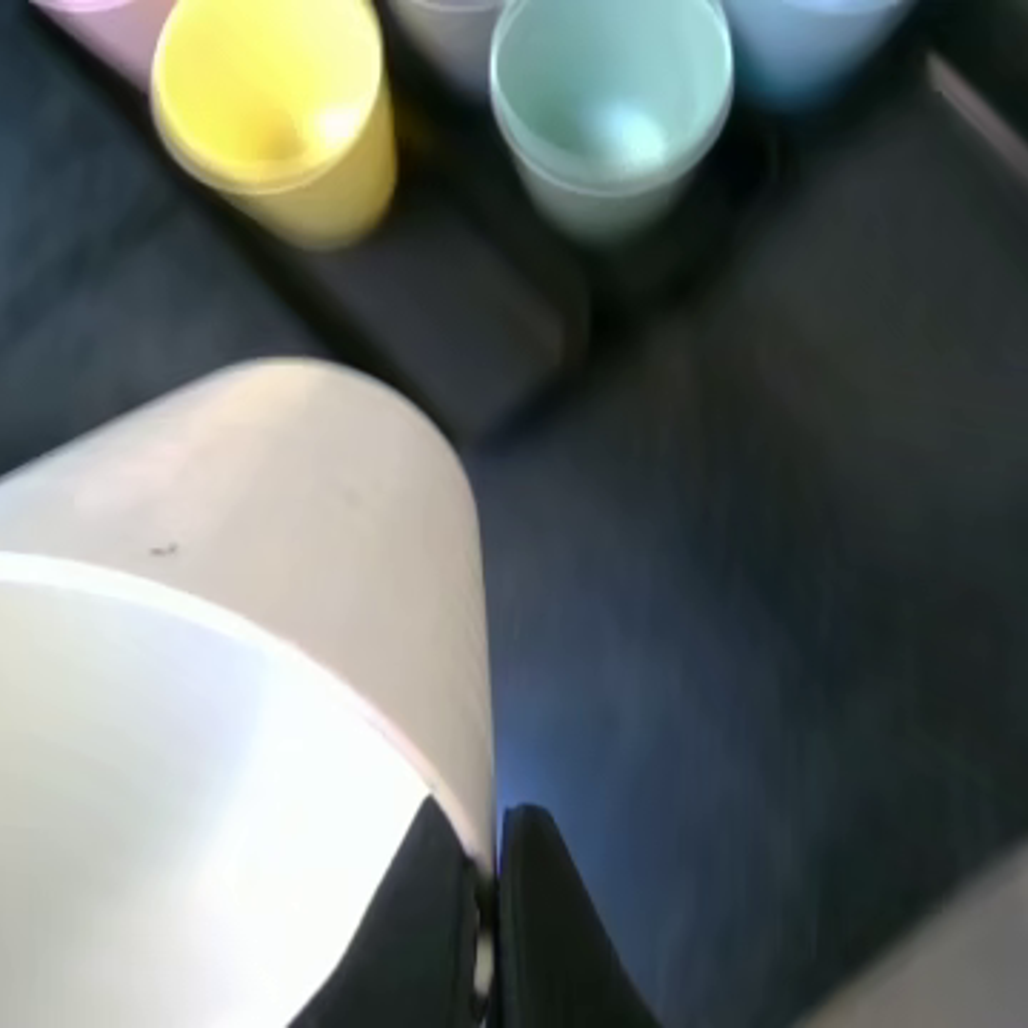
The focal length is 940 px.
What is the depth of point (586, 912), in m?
0.07
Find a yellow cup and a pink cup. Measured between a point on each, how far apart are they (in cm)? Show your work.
Yellow cup: pixel (266, 84), depth ≈ 32.9 cm
Pink cup: pixel (115, 44), depth ≈ 33.1 cm
Difference in the image plane ≈ 5.7 cm
Depth difference = 33.1 - 32.9 = 0.2 cm
Straight-line distance = sqrt(difference in the image plane^2 + depth difference^2) = sqrt(5.7^2 + 0.2^2) = 5.7 cm
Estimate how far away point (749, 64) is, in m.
0.32
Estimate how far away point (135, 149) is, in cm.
39.5
